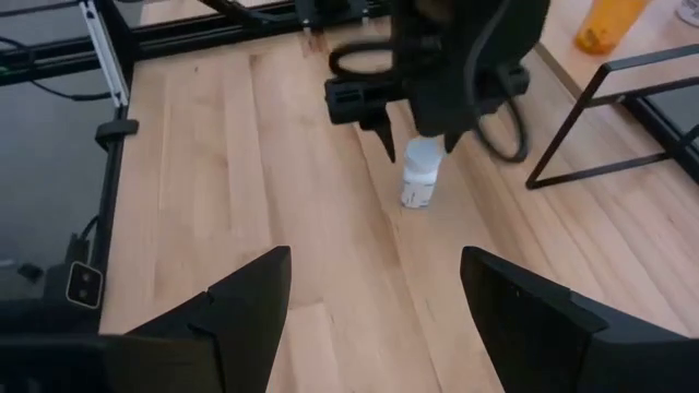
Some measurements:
From the camera's spot, on which side of the white bottle at x=426, y=152 should I tell someone to look for the orange bottle at x=603, y=22, right or left? Answer in JSON.
Answer: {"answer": "right"}
If the orange bottle at x=603, y=22 were packed so it is in the same image column as the white bottle at x=426, y=152, would that mean pushing it right? Answer in JSON.
Answer: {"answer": "no"}
